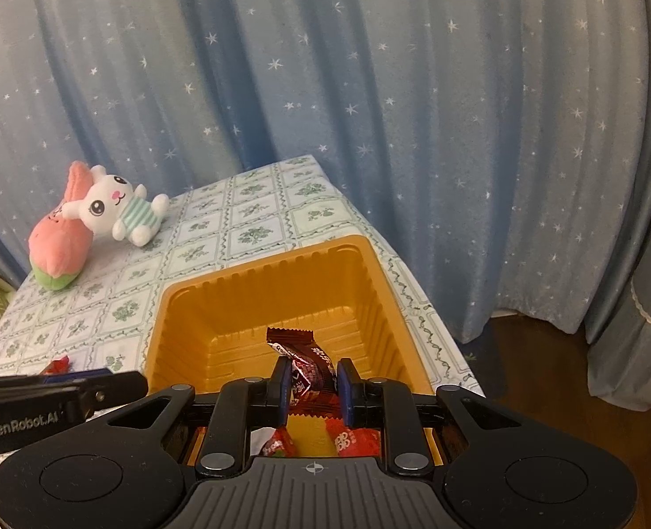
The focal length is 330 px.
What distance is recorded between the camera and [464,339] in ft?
3.574

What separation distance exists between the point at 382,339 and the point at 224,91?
26.07 inches

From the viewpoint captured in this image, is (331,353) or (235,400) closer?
(235,400)

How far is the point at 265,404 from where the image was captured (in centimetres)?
8.7

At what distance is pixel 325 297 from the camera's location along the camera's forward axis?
1.098 feet

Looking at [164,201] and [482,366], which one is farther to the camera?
[482,366]

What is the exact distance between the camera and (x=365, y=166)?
31.49 inches

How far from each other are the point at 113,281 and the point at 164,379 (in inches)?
12.65

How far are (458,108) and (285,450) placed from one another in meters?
0.707

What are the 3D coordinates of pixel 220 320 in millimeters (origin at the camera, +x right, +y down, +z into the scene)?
(-111, 58, 333)

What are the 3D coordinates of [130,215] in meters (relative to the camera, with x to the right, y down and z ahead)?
(-0.342, -0.092, 0.509)

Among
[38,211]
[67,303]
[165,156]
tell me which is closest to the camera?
[67,303]

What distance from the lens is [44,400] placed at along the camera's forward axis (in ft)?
0.283

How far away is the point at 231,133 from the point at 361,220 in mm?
405

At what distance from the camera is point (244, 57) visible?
0.623m

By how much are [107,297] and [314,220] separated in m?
0.347

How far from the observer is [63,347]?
369 millimetres

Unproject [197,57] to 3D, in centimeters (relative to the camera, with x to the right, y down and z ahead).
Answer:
(-25.2, -42.2, 53.8)

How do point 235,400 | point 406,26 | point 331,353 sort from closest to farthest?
point 235,400, point 331,353, point 406,26

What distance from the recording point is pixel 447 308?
3.368 feet

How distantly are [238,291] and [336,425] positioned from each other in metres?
0.165

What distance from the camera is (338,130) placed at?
2.374 feet

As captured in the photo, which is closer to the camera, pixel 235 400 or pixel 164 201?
pixel 235 400
